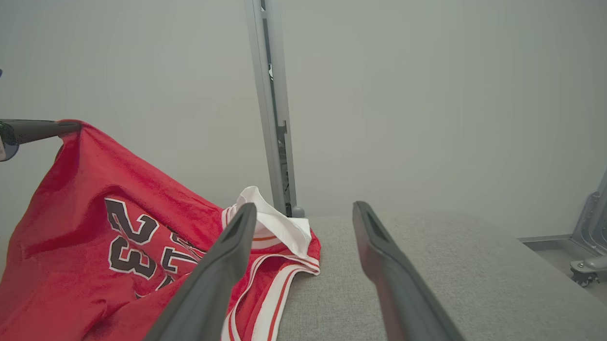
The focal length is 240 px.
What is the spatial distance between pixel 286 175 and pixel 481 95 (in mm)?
550

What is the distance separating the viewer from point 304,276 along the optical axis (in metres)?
0.270

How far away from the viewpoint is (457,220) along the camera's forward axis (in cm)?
39.0

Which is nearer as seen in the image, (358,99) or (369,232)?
(369,232)

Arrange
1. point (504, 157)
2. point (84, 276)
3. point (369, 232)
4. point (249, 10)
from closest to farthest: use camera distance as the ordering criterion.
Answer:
point (369, 232)
point (84, 276)
point (249, 10)
point (504, 157)

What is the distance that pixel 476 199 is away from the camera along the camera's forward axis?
704 mm

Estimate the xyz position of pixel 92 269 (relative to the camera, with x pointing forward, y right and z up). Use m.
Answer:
(0.270, -0.254, -0.119)

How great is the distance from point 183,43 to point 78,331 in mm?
595

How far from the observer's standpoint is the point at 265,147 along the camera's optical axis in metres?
0.661

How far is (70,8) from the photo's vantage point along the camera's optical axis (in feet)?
1.780

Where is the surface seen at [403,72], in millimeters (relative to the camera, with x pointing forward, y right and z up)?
(604, 246, 240)

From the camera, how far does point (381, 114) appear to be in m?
0.636

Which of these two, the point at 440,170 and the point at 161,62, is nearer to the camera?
the point at 161,62

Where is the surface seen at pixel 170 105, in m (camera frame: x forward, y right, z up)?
(0.620, -0.341, 0.166)

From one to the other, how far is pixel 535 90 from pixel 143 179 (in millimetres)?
872

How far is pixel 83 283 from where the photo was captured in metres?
0.258

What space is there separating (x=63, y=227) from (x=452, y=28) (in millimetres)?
812

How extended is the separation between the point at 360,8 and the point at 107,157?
0.581 metres

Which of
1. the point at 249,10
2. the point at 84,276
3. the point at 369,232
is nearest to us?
the point at 369,232

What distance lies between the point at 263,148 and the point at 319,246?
0.400 meters

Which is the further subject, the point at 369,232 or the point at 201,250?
the point at 201,250

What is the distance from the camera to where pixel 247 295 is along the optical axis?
23.3 cm

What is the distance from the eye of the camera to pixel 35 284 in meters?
0.249
